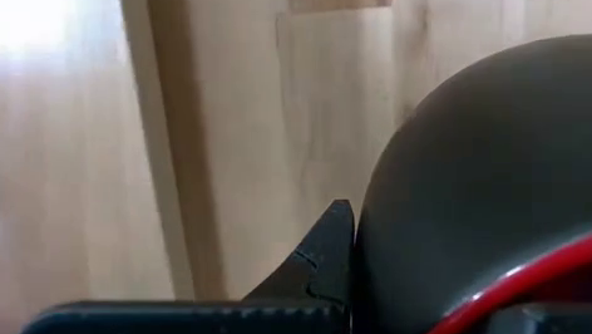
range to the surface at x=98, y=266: 15.8 cm
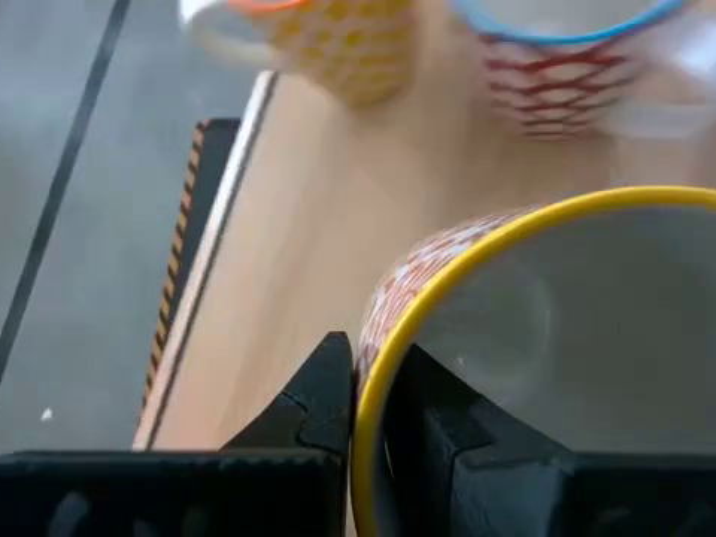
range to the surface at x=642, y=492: 3.8 cm
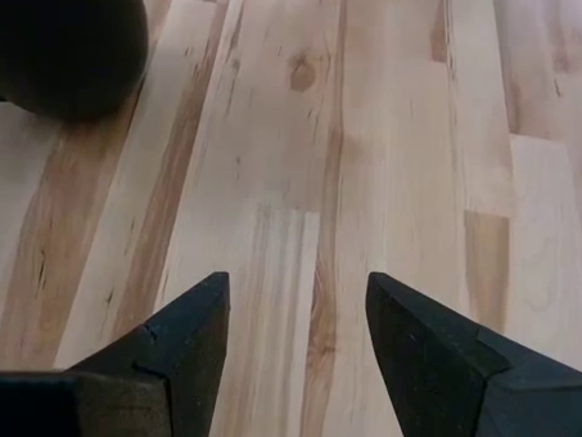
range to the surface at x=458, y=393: 6.8 cm
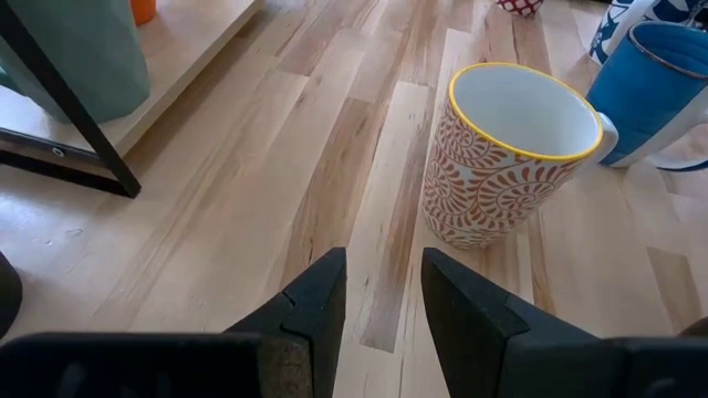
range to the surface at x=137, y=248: 23.7 cm
